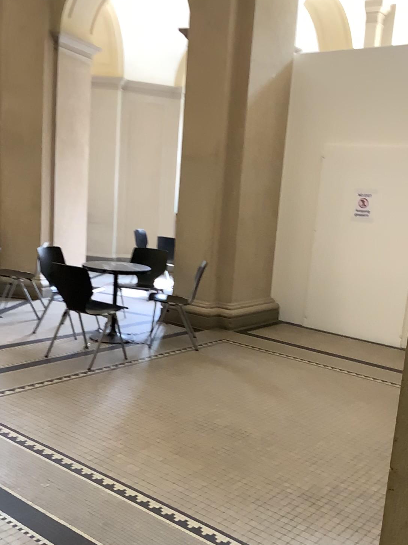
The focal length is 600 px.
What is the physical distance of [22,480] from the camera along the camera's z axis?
9.64 ft

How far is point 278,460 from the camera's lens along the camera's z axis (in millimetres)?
3358

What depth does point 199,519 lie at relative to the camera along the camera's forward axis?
267 cm

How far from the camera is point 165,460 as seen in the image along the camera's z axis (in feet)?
10.7

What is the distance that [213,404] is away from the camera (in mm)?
4217

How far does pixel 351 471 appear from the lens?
129 inches

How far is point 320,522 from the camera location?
2713mm

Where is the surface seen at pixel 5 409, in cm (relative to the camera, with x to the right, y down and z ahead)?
(-127, 88, 385)

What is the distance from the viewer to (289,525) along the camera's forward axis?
2.67 metres

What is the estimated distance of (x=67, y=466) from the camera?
10.2 ft
